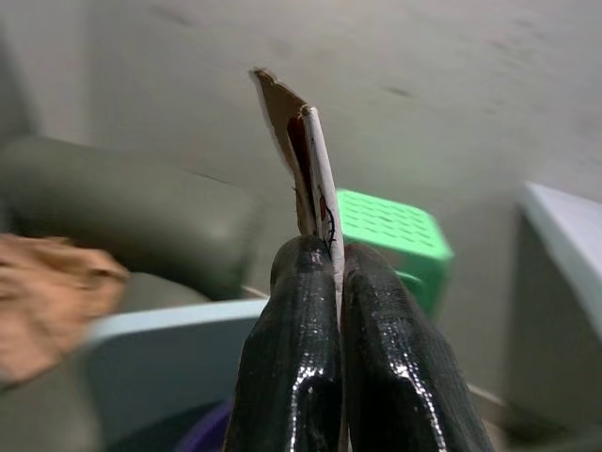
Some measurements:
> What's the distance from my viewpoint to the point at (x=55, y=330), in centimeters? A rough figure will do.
~60 cm.
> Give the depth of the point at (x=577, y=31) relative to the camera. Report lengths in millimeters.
~816 mm.
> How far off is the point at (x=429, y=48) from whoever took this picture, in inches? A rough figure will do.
~35 in.
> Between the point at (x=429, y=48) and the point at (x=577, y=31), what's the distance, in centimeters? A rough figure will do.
~30 cm.
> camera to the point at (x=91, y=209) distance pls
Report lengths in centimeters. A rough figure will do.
~83 cm.
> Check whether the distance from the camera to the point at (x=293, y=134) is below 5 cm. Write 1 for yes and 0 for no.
0
